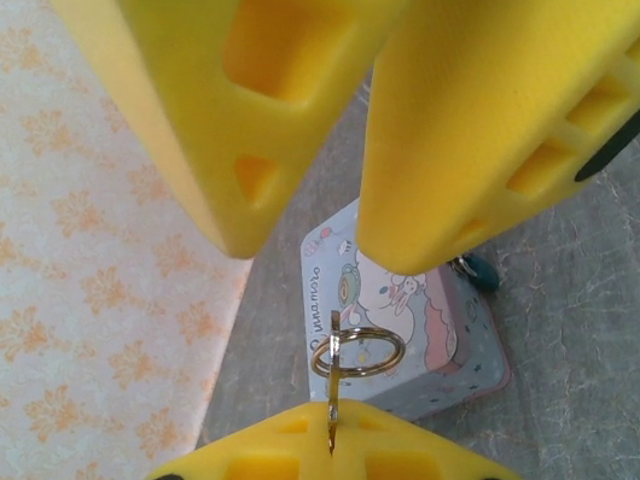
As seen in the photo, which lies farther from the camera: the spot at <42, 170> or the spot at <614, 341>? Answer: spot at <42, 170>
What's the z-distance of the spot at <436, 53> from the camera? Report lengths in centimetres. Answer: 7.0
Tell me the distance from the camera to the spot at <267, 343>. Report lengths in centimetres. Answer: 55.3
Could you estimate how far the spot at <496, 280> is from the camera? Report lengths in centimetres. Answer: 36.2
